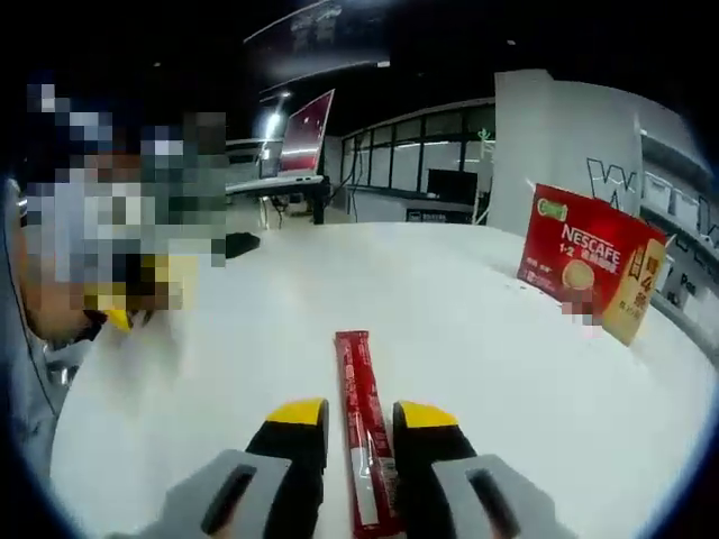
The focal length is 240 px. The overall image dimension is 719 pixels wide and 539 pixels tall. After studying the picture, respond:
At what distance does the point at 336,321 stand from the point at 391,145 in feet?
17.64

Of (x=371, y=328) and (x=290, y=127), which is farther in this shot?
(x=290, y=127)

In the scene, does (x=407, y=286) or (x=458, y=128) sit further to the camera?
(x=458, y=128)

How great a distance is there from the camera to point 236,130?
3.33 meters

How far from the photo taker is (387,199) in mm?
2168

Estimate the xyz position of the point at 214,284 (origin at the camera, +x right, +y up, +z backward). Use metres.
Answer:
(-0.195, 0.008, -0.271)

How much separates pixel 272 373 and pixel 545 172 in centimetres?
258.8

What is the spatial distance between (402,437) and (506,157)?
2772mm

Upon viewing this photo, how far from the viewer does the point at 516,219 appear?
199.0 centimetres

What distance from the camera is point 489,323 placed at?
0.733 ft

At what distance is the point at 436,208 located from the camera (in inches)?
84.46

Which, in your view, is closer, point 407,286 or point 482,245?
point 407,286

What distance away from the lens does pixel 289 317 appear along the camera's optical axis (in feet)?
0.72

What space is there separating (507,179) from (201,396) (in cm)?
275.6

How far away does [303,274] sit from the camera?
314mm

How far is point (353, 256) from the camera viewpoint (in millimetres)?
388

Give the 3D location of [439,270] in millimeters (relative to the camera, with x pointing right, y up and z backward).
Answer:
(123, 32, -359)
